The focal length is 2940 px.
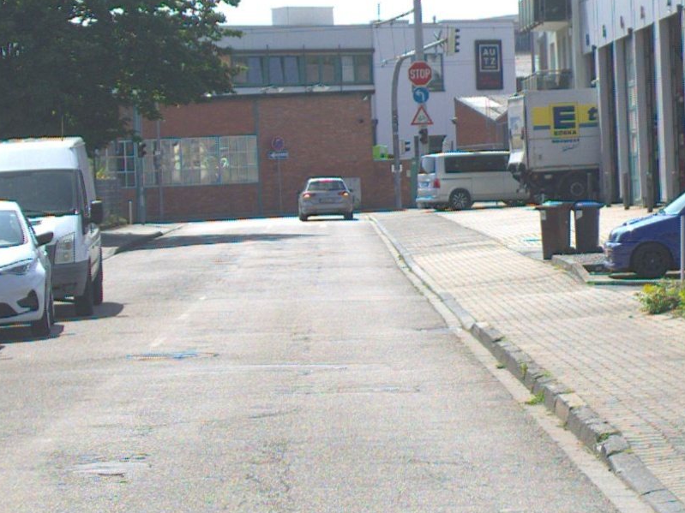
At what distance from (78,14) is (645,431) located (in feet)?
208

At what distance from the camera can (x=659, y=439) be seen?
53.3 ft

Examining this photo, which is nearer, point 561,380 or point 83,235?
point 561,380

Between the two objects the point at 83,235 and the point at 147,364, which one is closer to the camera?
the point at 147,364

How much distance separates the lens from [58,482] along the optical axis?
606 inches

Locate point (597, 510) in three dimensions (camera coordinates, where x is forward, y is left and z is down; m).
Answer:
(13.76, -1.20, 1.18)

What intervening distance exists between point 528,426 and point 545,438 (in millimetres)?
819

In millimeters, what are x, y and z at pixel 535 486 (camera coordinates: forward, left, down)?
(14943, -983, 1166)

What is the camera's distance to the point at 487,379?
74.3 feet

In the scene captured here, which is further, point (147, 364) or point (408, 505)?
point (147, 364)

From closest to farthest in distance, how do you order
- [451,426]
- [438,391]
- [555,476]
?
[555,476] < [451,426] < [438,391]

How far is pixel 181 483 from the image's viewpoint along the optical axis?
15145 mm

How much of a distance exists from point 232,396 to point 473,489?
6.80 meters

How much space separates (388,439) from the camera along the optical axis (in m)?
17.5

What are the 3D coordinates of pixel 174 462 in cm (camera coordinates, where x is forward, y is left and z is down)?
(1643, 94, 114)

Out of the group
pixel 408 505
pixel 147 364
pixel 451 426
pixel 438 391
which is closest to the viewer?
pixel 408 505

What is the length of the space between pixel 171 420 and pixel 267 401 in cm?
164

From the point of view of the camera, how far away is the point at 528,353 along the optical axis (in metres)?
24.9

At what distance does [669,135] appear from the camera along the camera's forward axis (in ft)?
259

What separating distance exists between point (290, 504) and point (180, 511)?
2.21ft

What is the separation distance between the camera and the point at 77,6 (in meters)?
79.2

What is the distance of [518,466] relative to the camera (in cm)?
1591

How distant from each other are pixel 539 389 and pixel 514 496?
694 centimetres
